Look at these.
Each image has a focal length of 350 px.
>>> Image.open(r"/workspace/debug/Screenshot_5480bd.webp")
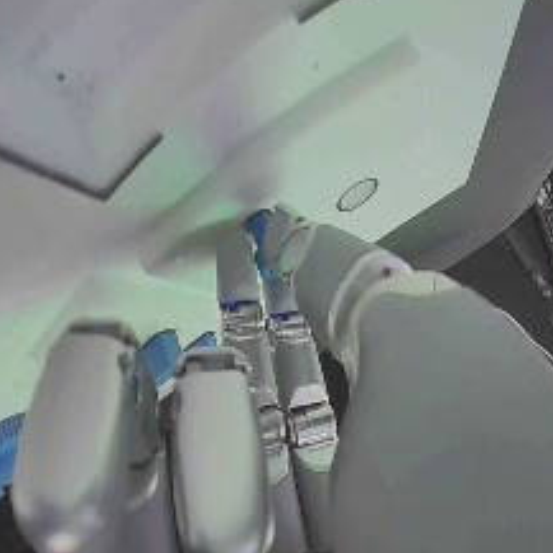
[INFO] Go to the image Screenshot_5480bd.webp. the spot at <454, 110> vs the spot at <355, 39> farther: the spot at <454, 110>
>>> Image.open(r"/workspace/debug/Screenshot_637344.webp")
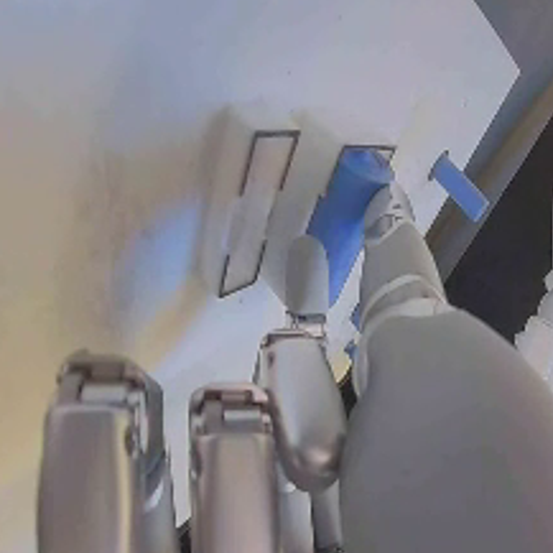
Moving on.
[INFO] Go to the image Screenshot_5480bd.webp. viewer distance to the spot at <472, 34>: 10.5 cm
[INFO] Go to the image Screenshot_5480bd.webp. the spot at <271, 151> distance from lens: 11.5 cm
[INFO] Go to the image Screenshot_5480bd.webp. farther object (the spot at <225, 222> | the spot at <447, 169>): the spot at <447, 169>
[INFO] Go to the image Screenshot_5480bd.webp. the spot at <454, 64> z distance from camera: 11.6 cm
